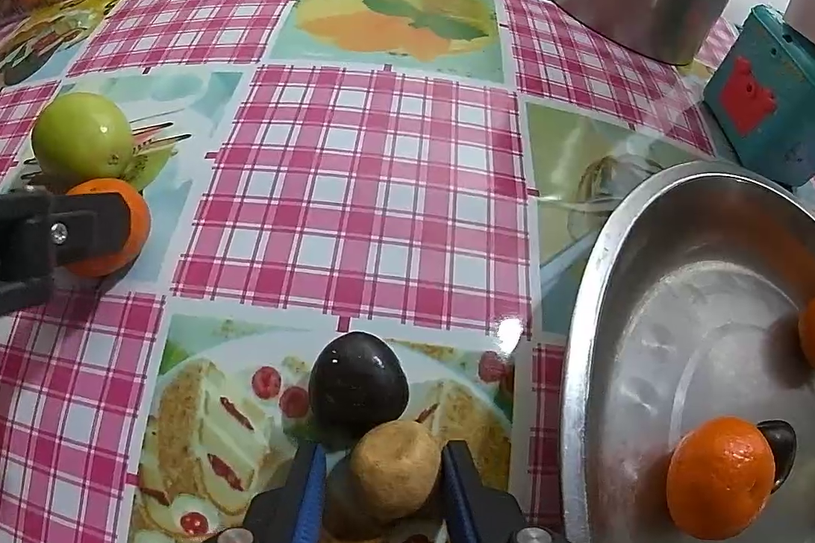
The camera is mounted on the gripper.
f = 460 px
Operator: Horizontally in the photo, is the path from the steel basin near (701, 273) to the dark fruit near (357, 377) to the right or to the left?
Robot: left
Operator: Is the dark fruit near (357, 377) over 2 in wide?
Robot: no
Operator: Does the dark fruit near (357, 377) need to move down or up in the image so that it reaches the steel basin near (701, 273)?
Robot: up
